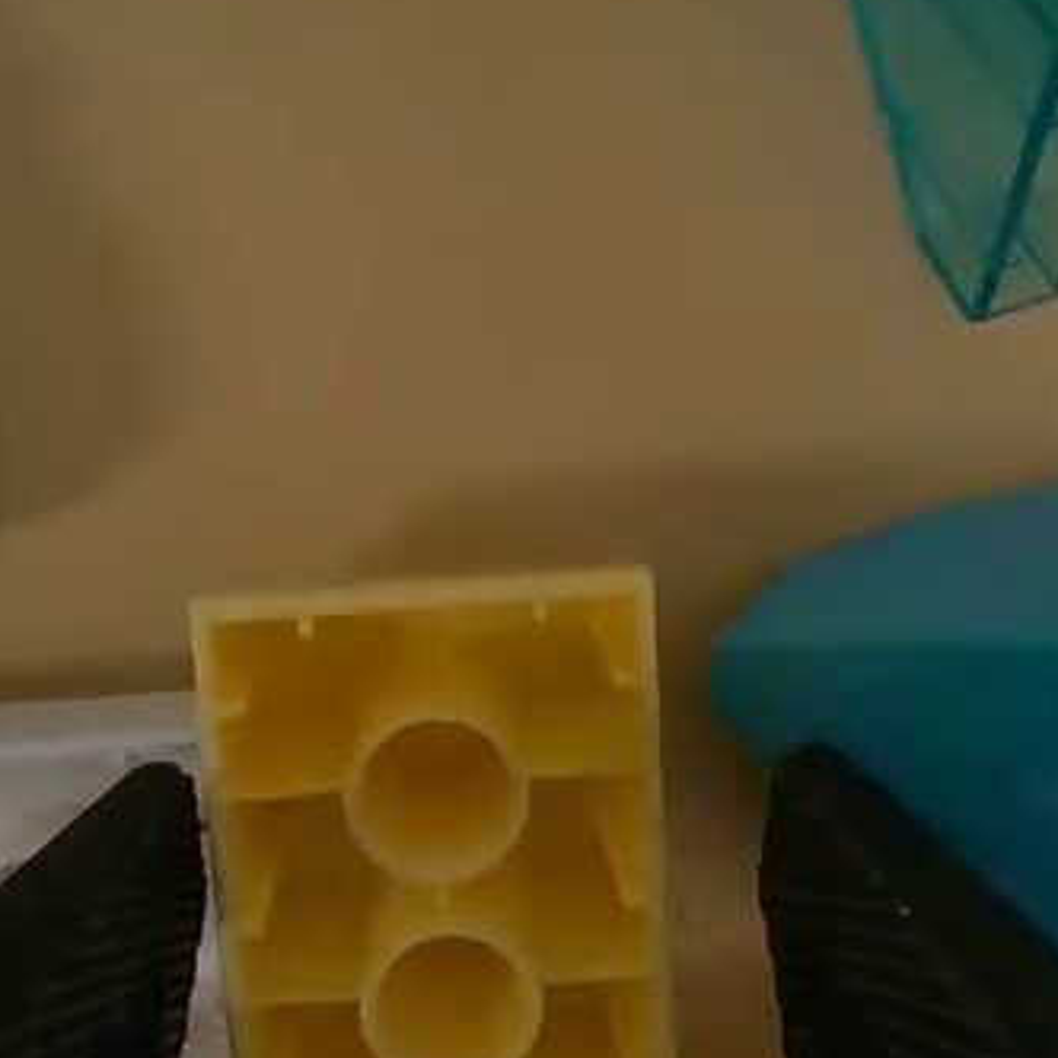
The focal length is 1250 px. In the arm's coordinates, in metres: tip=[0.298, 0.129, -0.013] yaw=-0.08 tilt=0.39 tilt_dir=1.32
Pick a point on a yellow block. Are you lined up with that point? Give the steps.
Yellow block: pixel (438, 852)
Spot straight below the gripper: (489, 823)
Offset right in the picture ≈ -0.004 m
Offset up in the picture ≈ 0.005 m (measured parallel to the ground, though from here the point appears below the landing spot)
Picture right, in the arm's axes = (cos(yaw), sin(yaw)) = (cos(-0.08), sin(-0.08)) = (0.997, -0.080)
Picture up, in the arm's axes = (-sin(yaw), cos(yaw)) = (0.080, 0.997)
Move = offset right · picture right + offset up · picture up = -0.004 · (0.997, -0.080) + 0.005 · (0.080, 0.997) = (-0.004, 0.005) m
Goal = tip + move = (0.298, 0.129) + (-0.004, 0.005) = (0.294, 0.134) m
Distance to move = √((-0.004)² + 0.005²) = 0.006 m
Lined up (within 0.02 m)? 0.006 < 0.02, so yes
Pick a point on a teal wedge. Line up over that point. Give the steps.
Teal wedge: pixel (970, 645)
Spot straight below the gripper: (489, 823)
Offset right in the picture ≈ 0.030 m
Offset up in the picture ≈ 0.017 m
Picture right, in the arm's axes = (cos(yaw), sin(yaw)) = (cos(-0.08), sin(-0.08)) = (0.997, -0.080)
Picture up, in the arm's axes = (-sin(yaw), cos(yaw)) = (0.080, 0.997)
Move = offset right · picture right + offset up · picture up = 0.030 · (0.997, -0.080) + 0.017 · (0.080, 0.997) = (0.031, 0.015) m
Goal = tip + move = (0.298, 0.129) + (0.031, 0.015) = (0.329, 0.144) m
Distance to move = √(0.031² + 0.015²) = 0.034 m
Lined up before moving (within 0.02 m)? 0.034 ≥ 0.02, so no
